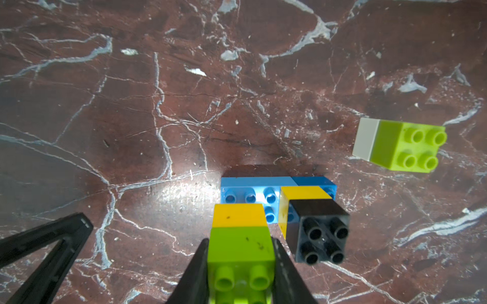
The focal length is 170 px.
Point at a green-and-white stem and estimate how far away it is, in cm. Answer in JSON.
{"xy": [400, 143], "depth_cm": 11.6}
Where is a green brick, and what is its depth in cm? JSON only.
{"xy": [239, 254], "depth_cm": 7.7}
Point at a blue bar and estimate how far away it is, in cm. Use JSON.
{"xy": [249, 183], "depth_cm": 14.2}
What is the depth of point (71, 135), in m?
0.136
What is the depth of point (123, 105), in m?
0.134
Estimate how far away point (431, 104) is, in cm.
15.2
